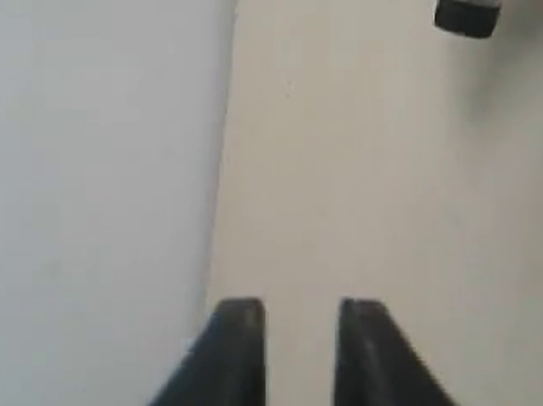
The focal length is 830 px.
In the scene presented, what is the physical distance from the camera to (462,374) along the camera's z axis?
471 millimetres

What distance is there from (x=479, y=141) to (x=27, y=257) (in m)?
0.303

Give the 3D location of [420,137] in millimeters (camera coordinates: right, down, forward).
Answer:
(86, -37, 475)

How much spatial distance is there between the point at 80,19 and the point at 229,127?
5.44 inches

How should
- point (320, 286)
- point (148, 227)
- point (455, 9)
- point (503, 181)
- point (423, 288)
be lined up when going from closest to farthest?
1. point (455, 9)
2. point (503, 181)
3. point (423, 288)
4. point (320, 286)
5. point (148, 227)

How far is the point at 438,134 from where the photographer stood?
1.527ft

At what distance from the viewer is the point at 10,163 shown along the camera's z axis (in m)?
0.530

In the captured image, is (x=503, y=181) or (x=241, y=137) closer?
(x=503, y=181)

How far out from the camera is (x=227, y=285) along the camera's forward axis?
2.082ft

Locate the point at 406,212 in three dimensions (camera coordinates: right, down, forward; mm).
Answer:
(80, 5, 490)

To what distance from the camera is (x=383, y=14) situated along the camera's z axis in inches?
19.20

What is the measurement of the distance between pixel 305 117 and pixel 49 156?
16.8 centimetres

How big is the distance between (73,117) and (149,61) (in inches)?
2.62

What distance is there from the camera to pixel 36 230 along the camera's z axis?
1.825 ft

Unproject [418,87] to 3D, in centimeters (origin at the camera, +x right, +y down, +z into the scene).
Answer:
(8.5, -6.7, 47.3)

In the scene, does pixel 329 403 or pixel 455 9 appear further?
pixel 329 403

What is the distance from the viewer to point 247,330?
0.105m

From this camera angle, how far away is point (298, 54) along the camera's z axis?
54.9 centimetres

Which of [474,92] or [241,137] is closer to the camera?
[474,92]

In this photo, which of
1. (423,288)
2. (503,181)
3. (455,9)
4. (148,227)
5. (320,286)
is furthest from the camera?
(148,227)

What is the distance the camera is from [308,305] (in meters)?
0.566

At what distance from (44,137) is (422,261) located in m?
0.251

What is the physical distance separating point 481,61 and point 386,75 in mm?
68
